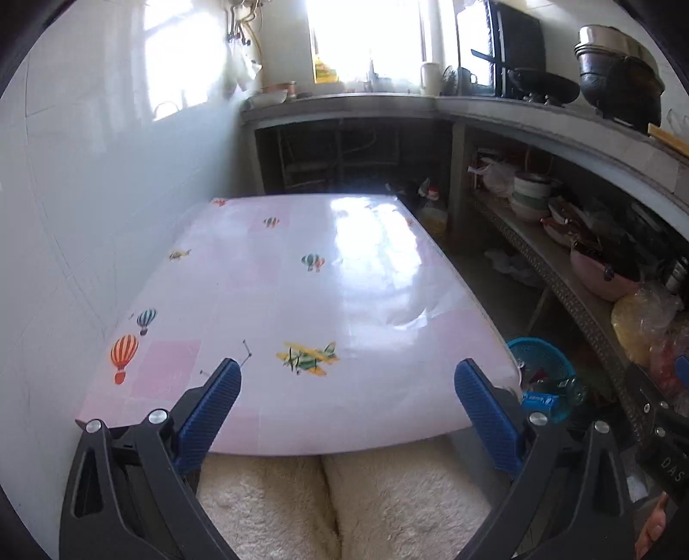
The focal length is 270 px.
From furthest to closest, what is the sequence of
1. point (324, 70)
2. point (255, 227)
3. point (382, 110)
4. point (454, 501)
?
point (324, 70) → point (382, 110) → point (255, 227) → point (454, 501)

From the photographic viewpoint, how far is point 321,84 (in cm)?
134.9

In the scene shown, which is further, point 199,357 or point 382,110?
point 382,110

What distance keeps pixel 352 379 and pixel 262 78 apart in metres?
1.847

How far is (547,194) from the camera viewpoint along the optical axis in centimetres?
68.8

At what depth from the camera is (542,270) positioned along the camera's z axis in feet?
2.051

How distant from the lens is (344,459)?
9.18 inches

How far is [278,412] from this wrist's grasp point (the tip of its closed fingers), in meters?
0.149

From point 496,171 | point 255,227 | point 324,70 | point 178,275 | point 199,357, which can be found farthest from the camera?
point 324,70

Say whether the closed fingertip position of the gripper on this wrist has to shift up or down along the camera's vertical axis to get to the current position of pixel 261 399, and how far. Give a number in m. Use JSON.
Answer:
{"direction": "down", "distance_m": 0.077}

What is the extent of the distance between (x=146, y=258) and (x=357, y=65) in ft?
5.687

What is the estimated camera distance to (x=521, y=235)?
71.9 centimetres

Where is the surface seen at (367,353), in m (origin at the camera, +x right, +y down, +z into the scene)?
(0.026, 0.070, 0.287)

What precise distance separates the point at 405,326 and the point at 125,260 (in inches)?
21.44

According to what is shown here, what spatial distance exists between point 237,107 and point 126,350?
115.2cm

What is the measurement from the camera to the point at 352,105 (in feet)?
3.407

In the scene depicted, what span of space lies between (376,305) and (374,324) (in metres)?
0.033

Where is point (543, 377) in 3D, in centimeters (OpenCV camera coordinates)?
(54.8, 23.9, 55.0)

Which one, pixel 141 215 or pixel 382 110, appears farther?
pixel 382 110

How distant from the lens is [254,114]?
40.39 inches

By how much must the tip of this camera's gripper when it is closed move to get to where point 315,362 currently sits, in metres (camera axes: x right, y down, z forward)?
(-0.032, 0.044, 0.154)

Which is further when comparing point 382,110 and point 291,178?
point 291,178

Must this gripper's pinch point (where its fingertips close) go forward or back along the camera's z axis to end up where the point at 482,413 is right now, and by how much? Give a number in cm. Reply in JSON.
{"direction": "back", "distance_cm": 5.3}

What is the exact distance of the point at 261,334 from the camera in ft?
1.052

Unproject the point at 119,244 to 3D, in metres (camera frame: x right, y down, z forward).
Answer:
(-0.455, -0.093, 0.387)

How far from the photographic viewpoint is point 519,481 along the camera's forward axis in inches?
1.55

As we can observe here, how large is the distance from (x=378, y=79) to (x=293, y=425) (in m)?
1.859
